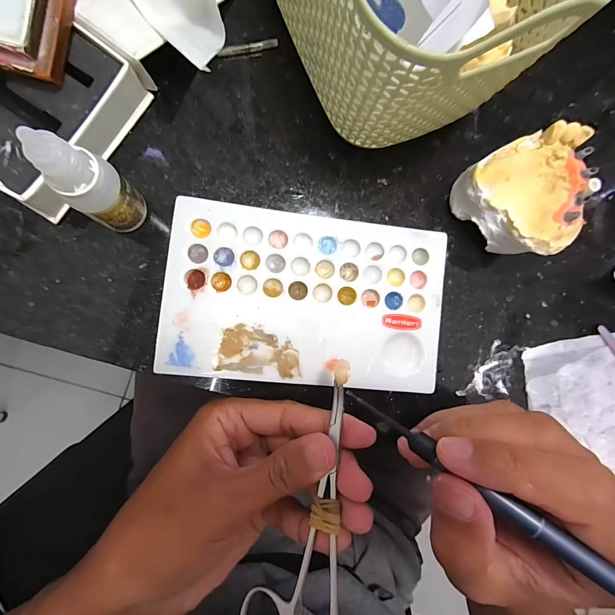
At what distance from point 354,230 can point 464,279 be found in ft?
0.26

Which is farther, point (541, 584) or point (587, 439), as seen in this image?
point (587, 439)

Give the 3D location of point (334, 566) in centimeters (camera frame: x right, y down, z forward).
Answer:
(1.1, 10.9, 13.4)

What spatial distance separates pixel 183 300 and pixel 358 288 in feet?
0.31

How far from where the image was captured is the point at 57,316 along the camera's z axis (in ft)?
0.54

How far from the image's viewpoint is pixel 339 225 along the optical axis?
7.03 inches

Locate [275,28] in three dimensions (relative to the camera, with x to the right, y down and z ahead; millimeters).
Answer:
(-19, -163, 185)

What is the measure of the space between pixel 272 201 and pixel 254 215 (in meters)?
0.02

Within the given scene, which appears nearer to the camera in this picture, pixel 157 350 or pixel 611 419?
pixel 157 350

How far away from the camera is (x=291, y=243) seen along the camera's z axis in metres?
0.17

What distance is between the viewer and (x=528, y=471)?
102 mm

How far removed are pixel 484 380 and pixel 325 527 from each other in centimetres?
12.9

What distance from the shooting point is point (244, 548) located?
6.60 inches

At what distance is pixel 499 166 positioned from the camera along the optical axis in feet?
0.56

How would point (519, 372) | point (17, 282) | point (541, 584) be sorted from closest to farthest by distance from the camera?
point (541, 584) < point (17, 282) < point (519, 372)

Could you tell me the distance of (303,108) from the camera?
0.19 m

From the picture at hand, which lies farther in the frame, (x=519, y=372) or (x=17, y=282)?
(x=519, y=372)

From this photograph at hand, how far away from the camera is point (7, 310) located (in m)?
0.16

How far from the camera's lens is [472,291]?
19.8cm

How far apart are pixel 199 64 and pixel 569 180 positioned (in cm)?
19.8

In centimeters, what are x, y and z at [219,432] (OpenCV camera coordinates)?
(-4.5, 6.4, 16.3)

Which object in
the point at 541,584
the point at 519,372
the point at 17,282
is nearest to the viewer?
the point at 541,584

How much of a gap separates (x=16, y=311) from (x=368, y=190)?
0.20 meters
